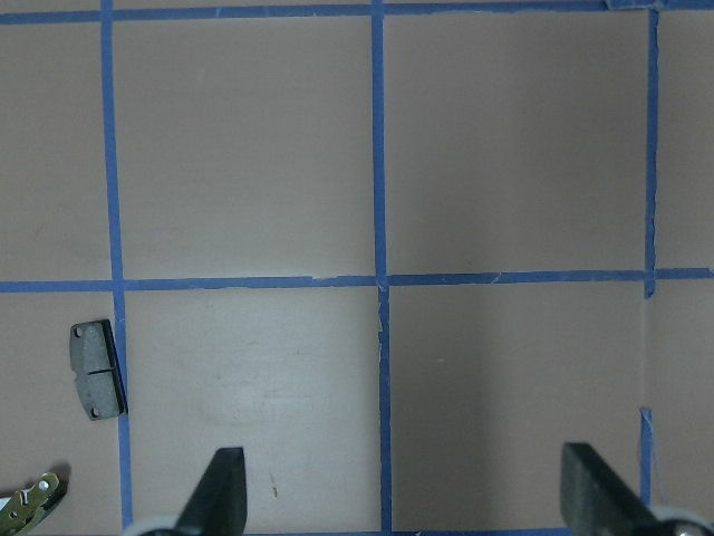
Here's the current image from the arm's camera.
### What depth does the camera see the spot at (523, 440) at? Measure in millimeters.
I'd say 479mm.

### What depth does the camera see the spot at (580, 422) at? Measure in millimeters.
I'd say 478mm.

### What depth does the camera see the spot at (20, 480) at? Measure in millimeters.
I'd say 482mm.

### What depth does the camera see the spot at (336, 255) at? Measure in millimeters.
I'd say 469mm.

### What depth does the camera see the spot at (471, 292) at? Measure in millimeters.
I'd say 471mm.

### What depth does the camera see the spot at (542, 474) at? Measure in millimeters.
I'd say 481mm.

